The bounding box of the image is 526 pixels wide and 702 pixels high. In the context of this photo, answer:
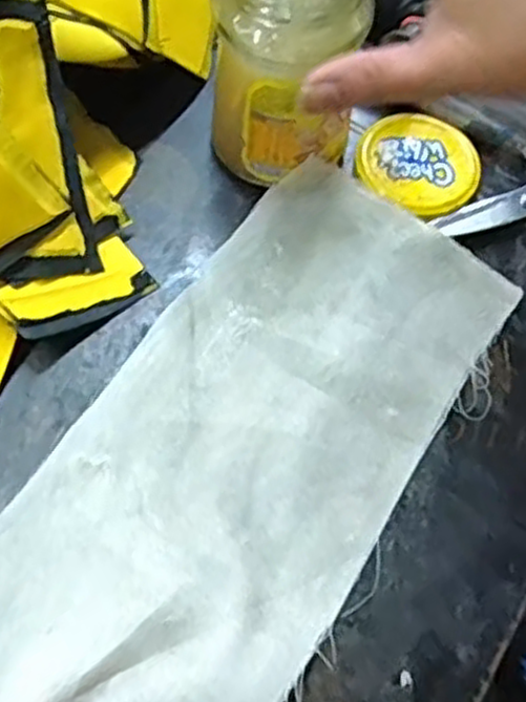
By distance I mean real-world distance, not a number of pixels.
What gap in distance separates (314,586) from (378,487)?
0.055 meters

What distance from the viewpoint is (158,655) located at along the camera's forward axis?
352 millimetres

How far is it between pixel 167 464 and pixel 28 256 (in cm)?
12.2

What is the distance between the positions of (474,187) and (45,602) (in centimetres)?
31.3

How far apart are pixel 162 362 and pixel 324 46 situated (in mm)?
174

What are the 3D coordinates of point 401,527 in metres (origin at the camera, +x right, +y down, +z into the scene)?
(0.065, 0.082, 0.382)

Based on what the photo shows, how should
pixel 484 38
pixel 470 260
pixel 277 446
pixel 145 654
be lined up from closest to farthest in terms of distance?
pixel 484 38 → pixel 145 654 → pixel 277 446 → pixel 470 260

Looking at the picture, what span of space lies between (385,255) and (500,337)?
7.5cm

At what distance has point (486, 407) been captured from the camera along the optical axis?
0.408m

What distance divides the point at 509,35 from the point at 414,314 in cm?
16.9

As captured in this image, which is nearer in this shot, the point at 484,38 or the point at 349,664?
the point at 484,38

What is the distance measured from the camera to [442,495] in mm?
387

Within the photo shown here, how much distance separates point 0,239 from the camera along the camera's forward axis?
37.3 centimetres

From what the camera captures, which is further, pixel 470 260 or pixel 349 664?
pixel 470 260

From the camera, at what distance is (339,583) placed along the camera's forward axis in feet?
1.210

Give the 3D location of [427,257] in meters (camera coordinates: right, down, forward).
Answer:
(0.091, -0.051, 0.439)

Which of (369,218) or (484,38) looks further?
(369,218)

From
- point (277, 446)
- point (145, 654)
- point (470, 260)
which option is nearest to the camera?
point (145, 654)

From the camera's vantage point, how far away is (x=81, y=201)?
40.4cm

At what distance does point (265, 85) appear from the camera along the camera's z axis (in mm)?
390

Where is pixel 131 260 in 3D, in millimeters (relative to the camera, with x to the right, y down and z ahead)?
(-70, -48, 427)

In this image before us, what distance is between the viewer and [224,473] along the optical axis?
1.274 ft

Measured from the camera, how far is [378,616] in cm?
36.4
